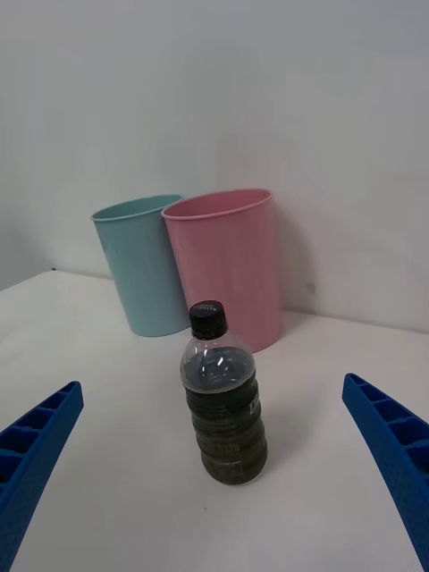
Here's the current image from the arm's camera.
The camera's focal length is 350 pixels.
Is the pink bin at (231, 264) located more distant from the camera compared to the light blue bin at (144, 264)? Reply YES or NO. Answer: NO
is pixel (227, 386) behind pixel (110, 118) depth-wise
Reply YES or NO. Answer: NO
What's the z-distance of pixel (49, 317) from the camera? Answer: 0.788 m
